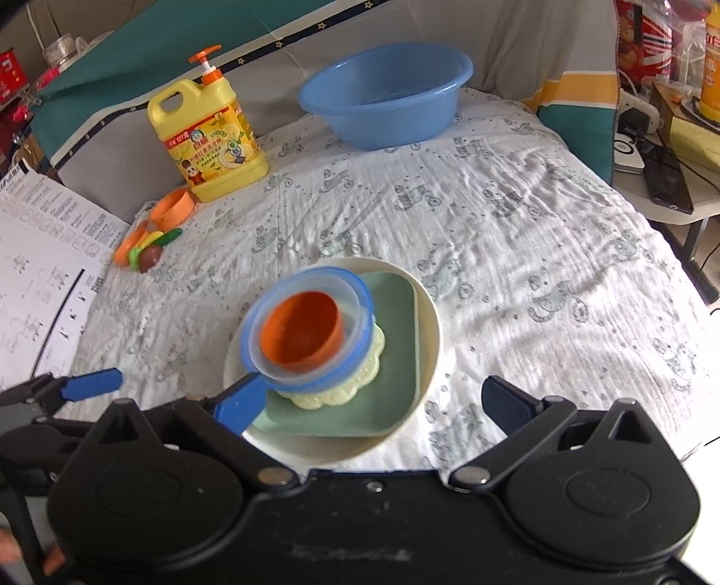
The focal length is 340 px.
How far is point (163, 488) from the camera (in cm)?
4.5
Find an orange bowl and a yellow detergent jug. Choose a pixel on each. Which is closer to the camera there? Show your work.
Orange bowl: pixel (301, 334), depth ≈ 25.6 cm
Yellow detergent jug: pixel (208, 137), depth ≈ 44.8 cm
Depths: 25.6 < 44.8
Closer to the camera: orange bowl
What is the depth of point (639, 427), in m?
0.062
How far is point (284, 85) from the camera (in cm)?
54.6
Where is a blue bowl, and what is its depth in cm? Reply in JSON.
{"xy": [408, 76], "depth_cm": 51.5}
